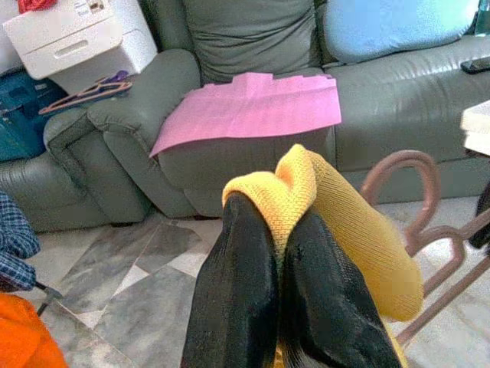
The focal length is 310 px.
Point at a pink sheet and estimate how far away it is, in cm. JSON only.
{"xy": [254, 106], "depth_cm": 98.3}
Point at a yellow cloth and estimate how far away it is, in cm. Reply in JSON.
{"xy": [303, 183], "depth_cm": 8.2}
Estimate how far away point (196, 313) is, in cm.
6.3
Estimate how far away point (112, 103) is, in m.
1.00
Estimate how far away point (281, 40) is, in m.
1.21
